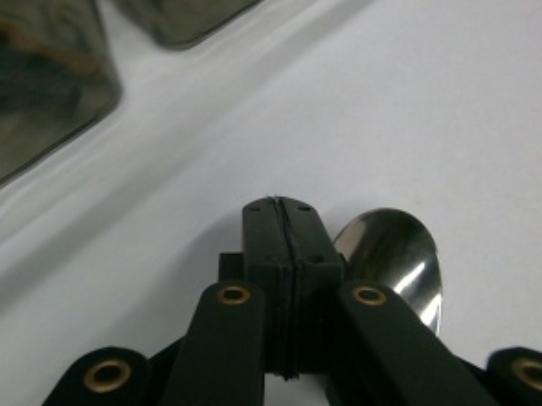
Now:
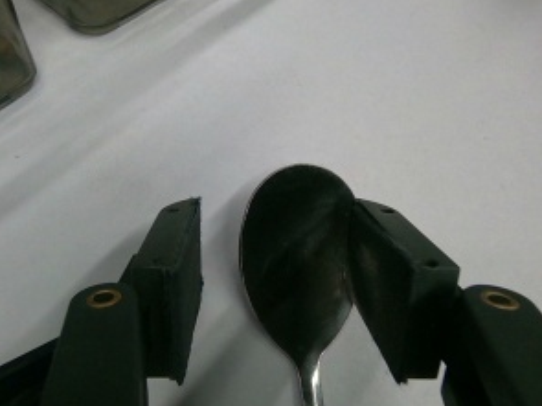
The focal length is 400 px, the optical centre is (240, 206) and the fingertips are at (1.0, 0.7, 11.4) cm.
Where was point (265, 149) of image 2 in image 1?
[355, 179]
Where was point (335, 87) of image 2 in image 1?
[435, 107]
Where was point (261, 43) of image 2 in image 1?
[353, 56]
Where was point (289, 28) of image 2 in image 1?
[385, 38]
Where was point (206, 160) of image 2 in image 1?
[290, 189]
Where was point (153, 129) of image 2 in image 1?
[235, 153]
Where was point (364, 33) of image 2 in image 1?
[471, 43]
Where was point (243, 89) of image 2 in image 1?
[332, 109]
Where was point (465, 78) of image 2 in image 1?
out of view
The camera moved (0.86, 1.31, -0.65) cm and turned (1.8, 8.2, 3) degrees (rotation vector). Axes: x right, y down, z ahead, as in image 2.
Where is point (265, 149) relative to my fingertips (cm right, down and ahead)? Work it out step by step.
Match in image 1: (355, 179)
Lens distortion: small
Corrected for the turn = (355, 179) rotated by (-1.8, -8.2, -3) degrees = (294, 188)
Disparity in y = 188 - 149 = 39 px
Pixels from centre = 188 - 206 = -18 px
Depth = (focal length × move down - pixels from centre × move ahead) / disparity = (400 × 1.31 - (-18) × (-0.65)) / 39 = (524 - 11.7) / 39 = 512.3 / 39 = 13.1 cm
Right of the camera = (x - centre x) × depth / focal length = (265 - 240) × 13.1 / 400 = 0.8 cm
Down from the camera = (y - centre y) × depth / focal length = (149 - 206) × 13.1 / 400 = -1.9 cm
From the fingertips = (right, down, depth) - fingertips = (0.8, -1.9, 13.1) - (1.0, 0.7, 11.4) = (-0.2, -2.6, 1.7) cm
Is that point where the fingertips would close? no
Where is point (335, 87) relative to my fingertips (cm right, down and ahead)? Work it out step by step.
Match in image 1: (435, 107)
Lens distortion: small
Corrected for the turn = (435, 107) rotated by (-1.8, -8.2, -3) degrees = (363, 117)
Disparity in y = 117 - 87 = 30 px
Pixels from centre = 117 - 206 = -89 px
Depth = (focal length × move down - pixels from centre × move ahead) / disparity = (400 × 1.31 - (-89) × (-0.65)) / 30 = (524 - 57.85) / 30 = 466.15 / 30 = 15.5 cm
Right of the camera = (x - centre x) × depth / focal length = (335 - 240) × 15.5 / 400 = 3.7 cm
Down from the camera = (y - centre y) × depth / focal length = (87 - 206) × 15.5 / 400 = -4.6 cm
From the fingertips = (right, down, depth) - fingertips = (3.7, -4.6, 15.5) - (1.0, 0.7, 11.4) = (2.7, -5.3, 4.1) cm
Is that point where the fingertips would close? no
